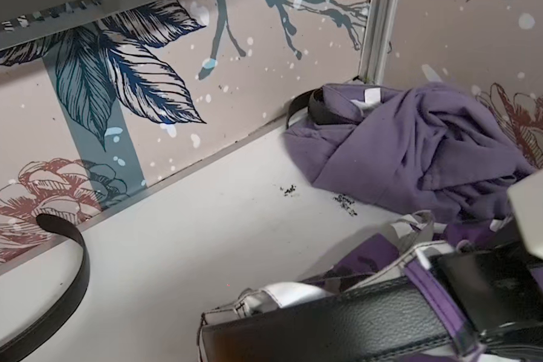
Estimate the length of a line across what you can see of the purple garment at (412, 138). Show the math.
Physical size: about 20.5 cm
Opposite edges: (390, 209), (430, 84)
Apparent size = sqrt((430 - 390)^2 + (209 - 84)^2) = 131 px
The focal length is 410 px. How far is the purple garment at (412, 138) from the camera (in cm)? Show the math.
Depth = focal length * physical size / apparent size = 410 * 20.5 / 131 = 64.2 cm
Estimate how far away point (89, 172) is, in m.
0.660
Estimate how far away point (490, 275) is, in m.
0.220
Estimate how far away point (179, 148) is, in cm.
74.5
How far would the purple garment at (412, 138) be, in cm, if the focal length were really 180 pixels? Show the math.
Depth = focal length * physical size / apparent size = 180 * 20.5 / 131 = 28.2 cm
